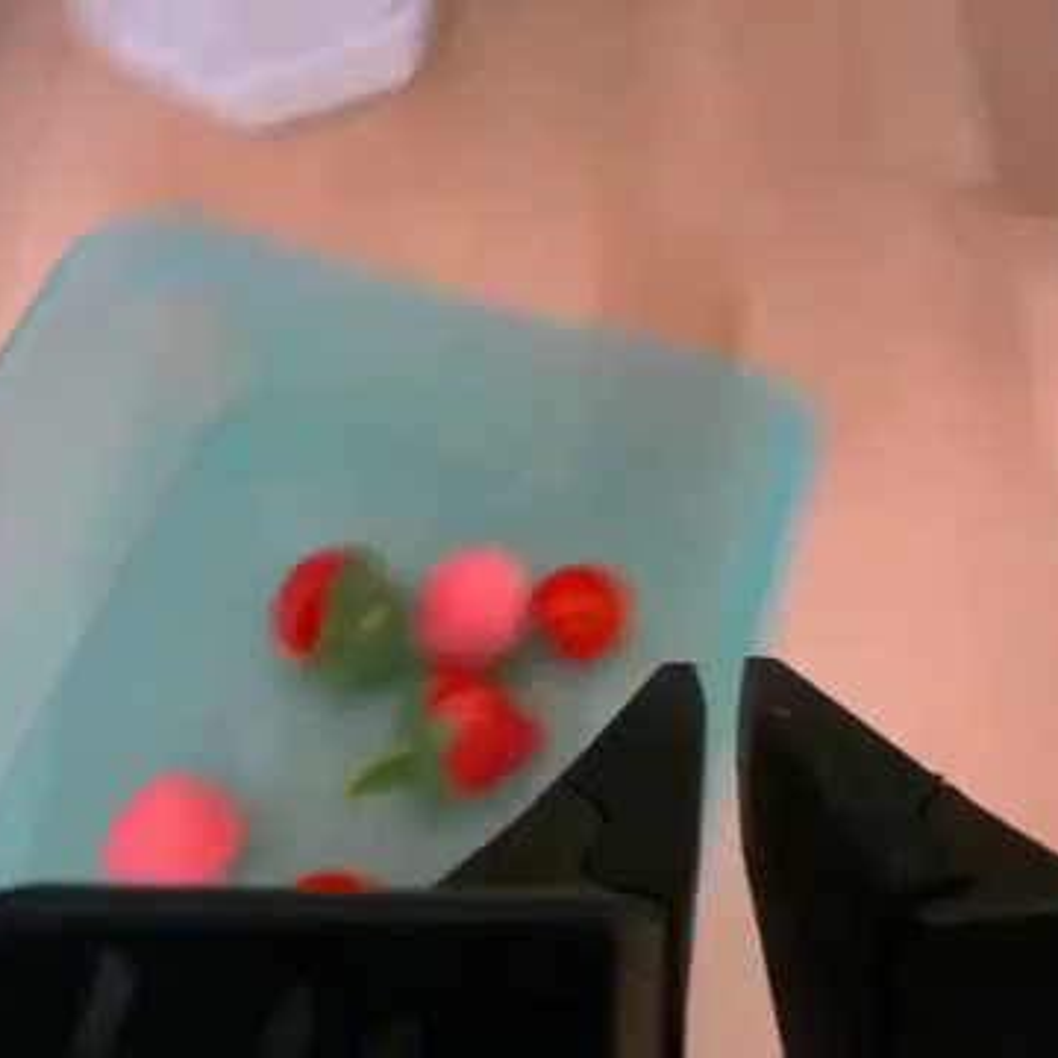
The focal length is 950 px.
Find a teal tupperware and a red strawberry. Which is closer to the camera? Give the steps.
Teal tupperware: at (251, 407), depth ≈ 29.2 cm
Red strawberry: at (304, 589), depth ≈ 23.7 cm
Comparison: 23.7 < 29.2
Closer: red strawberry
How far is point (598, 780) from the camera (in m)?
0.073
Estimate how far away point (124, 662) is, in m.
0.259
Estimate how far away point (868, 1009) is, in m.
0.063
